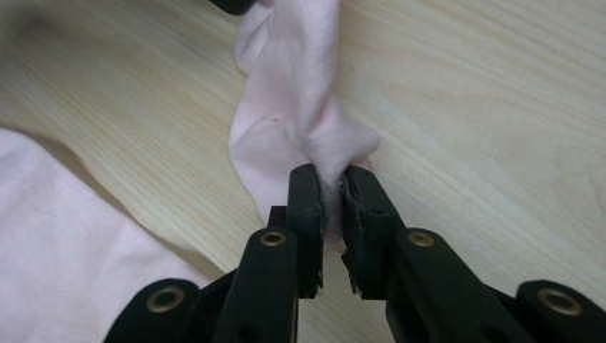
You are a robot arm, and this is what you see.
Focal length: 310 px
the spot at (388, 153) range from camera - 13cm
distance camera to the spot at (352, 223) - 8cm
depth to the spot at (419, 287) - 6cm
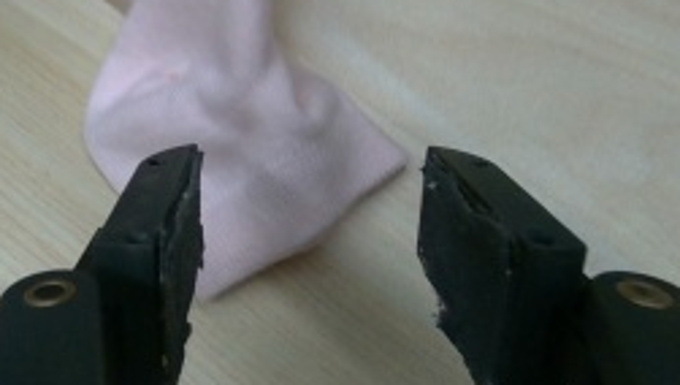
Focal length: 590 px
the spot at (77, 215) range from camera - 14cm
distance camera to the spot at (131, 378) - 8cm
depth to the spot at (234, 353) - 14cm
